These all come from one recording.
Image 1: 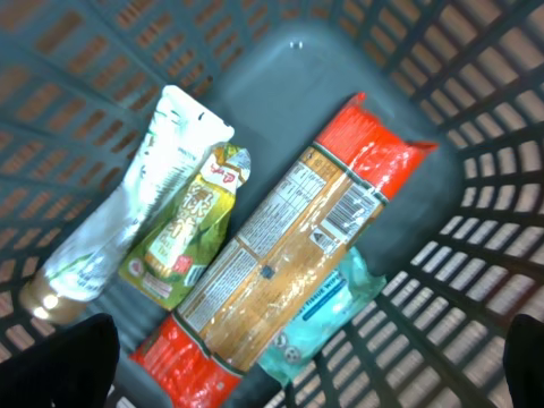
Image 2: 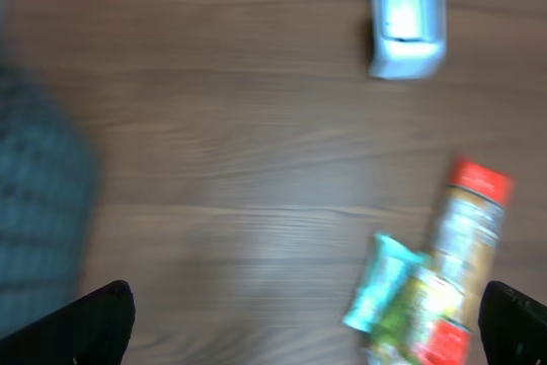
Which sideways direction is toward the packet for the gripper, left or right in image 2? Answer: right
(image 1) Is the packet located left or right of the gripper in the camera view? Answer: left
